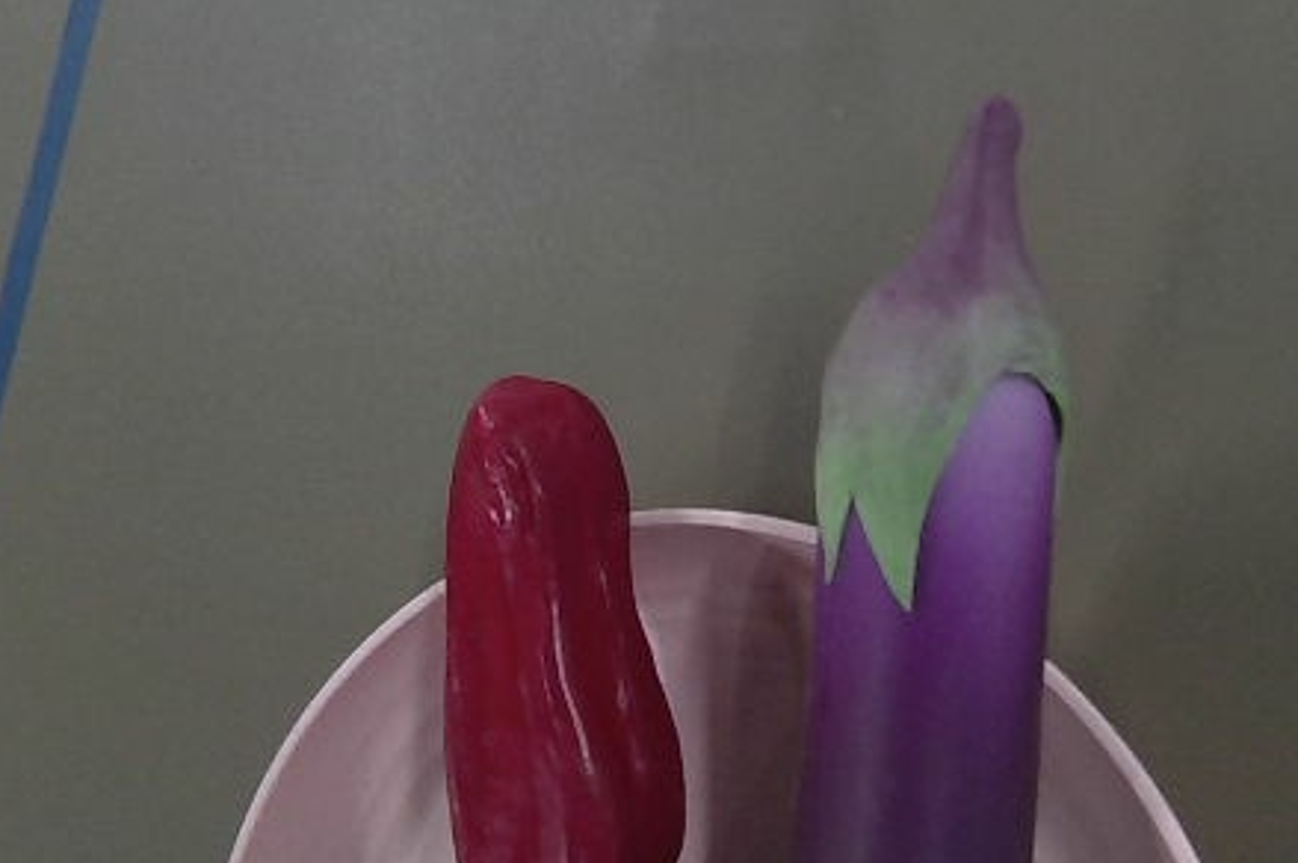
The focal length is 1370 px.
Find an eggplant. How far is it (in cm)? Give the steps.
Location: (926, 778)
Edge pixels: (816, 596), (1046, 619)
Size in pixels = sqrt((1046 - 816)^2 + (619 - 596)^2) = 231 px
Physical size: about 3.5 cm
Depth = focal length * physical size / size in pixels = 1370 * 3.5 / 231 = 20.8 cm
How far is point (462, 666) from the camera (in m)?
0.236
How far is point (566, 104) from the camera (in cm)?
31.2
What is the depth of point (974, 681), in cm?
20.0
